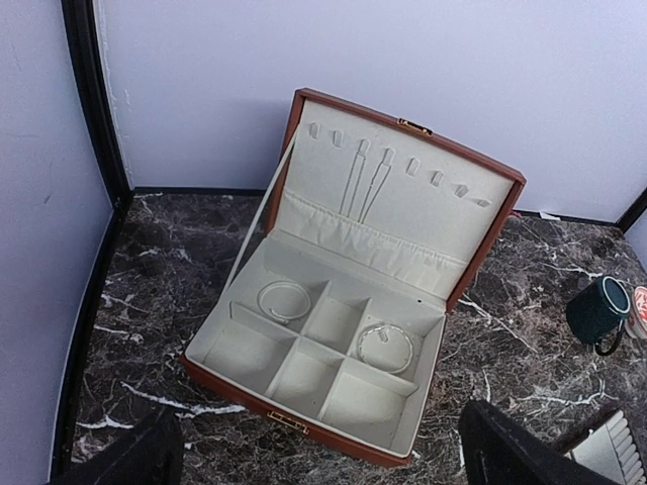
How far is the spot at (114, 366) to the spot at (153, 288)? Use mm. Digits only.
Answer: 110
Let me know whether the spot at (87, 423) is farther from the camera than 560 mm.
Answer: no
Would you say the spot at (153, 288) is behind the spot at (433, 416), depth-wise, from the camera's view?
Answer: yes
How far is it from the spot at (153, 405) over to the spot at (427, 353)? Use mm. Digits only.
Answer: 301
Which is closer: the spot at (427, 353), the spot at (153, 405)?
Answer: spot at (153, 405)
